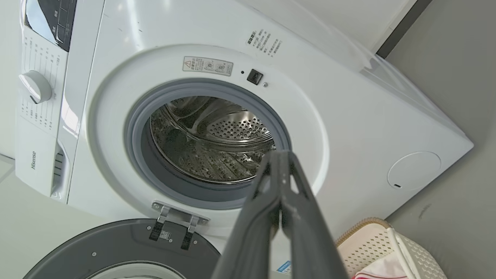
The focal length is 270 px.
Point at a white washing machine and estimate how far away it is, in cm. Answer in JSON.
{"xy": [187, 76], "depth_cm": 45.6}
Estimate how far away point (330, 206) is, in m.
0.621
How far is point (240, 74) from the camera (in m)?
0.453
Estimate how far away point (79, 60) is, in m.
0.424
